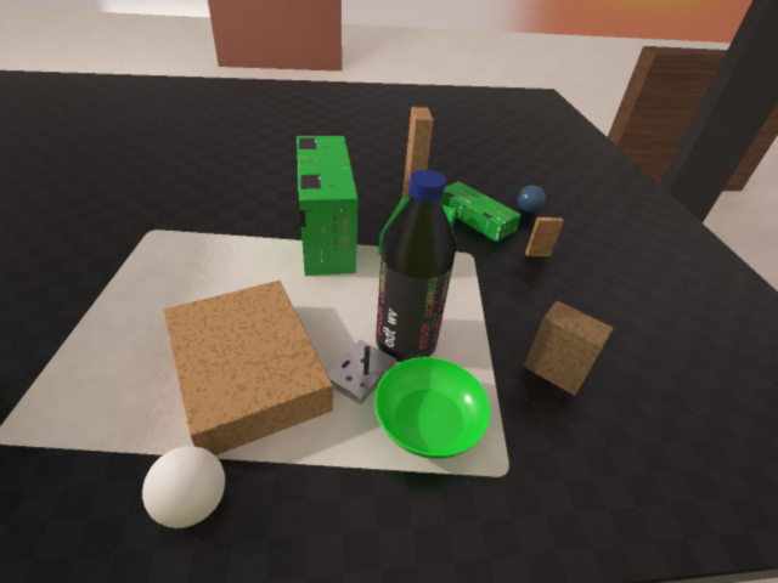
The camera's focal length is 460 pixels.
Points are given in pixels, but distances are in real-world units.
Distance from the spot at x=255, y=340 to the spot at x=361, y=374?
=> 10.9 centimeters
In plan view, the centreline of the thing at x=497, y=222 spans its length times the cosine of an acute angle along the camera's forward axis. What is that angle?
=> 46 deg
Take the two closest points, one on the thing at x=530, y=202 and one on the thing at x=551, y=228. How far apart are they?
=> 9.2 centimeters
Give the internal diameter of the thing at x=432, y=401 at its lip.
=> 10.2 centimeters
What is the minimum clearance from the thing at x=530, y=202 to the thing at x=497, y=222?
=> 4.3 centimeters
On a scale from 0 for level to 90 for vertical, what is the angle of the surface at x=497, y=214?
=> 1 deg
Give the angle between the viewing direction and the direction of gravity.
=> 48 deg
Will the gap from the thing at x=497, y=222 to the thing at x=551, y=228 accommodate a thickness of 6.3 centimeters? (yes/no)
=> No
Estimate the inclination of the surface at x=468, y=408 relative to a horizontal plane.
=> 37 deg
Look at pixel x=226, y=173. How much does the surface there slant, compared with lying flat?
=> 0 deg
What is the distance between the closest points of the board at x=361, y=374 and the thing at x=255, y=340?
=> 0.4 centimeters
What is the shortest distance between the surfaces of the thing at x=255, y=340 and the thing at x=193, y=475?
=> 0.6 centimeters
